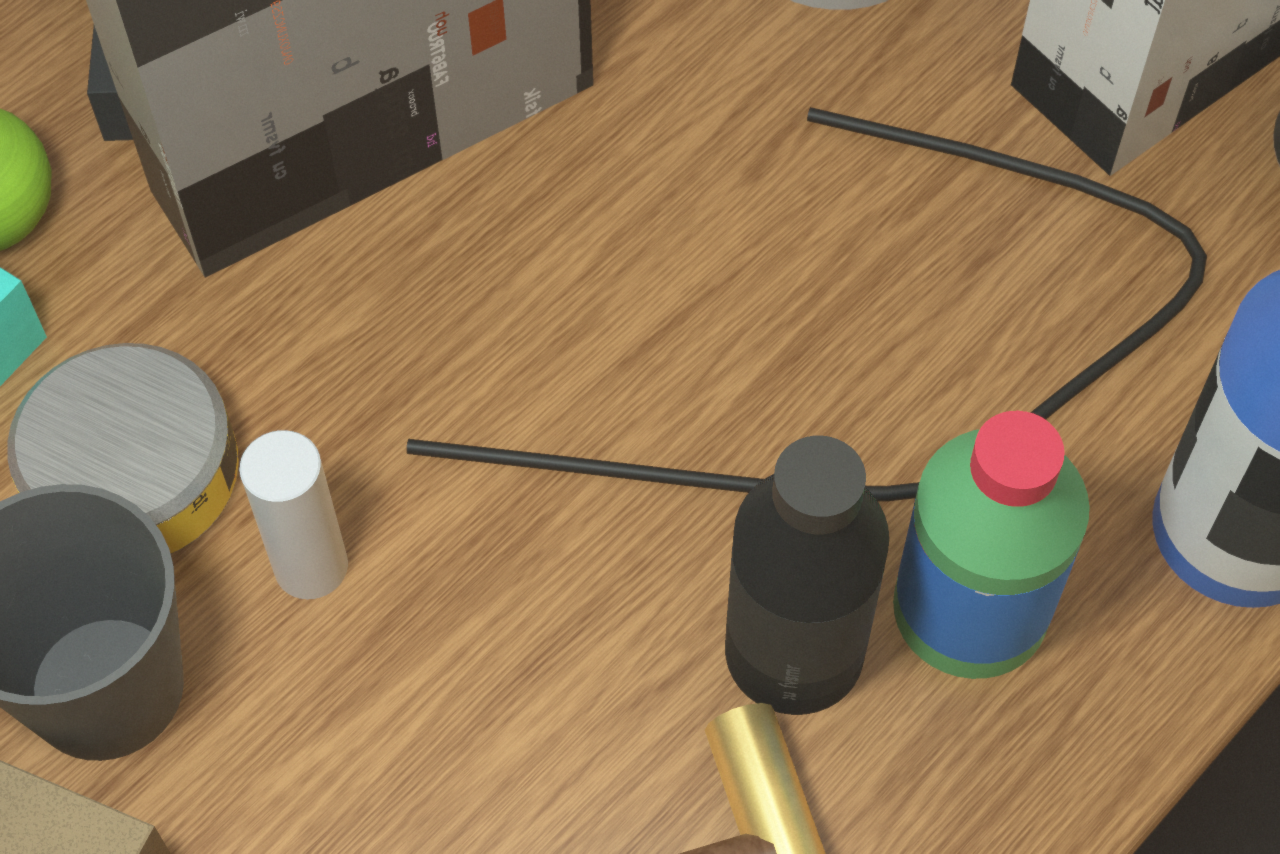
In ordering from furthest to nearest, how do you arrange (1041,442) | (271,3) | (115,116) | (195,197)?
(115,116) → (195,197) → (271,3) → (1041,442)

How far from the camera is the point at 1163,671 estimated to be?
2.768 feet

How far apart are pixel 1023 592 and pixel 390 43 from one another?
329mm

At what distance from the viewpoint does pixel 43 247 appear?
939mm

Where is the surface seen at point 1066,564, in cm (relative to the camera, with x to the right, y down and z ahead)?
(14.9, 4.8, 77.4)

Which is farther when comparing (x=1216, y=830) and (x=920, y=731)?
(x=1216, y=830)

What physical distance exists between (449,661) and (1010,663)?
0.698ft

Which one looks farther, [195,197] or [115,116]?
[115,116]

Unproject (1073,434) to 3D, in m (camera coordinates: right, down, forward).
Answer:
(0.175, 0.003, 0.894)

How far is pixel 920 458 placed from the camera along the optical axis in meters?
0.888

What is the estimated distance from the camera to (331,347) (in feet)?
3.000

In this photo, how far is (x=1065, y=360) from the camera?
91.0 cm

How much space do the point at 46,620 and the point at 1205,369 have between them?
471mm

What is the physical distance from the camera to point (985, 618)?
31.26 inches

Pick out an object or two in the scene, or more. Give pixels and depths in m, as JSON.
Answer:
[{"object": "cylinder", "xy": [294, 513], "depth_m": 0.796}, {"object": "bottle", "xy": [990, 547], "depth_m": 0.760}]

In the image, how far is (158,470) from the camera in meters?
0.847

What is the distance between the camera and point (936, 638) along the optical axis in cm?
82.3

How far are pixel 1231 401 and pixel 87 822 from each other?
422 mm
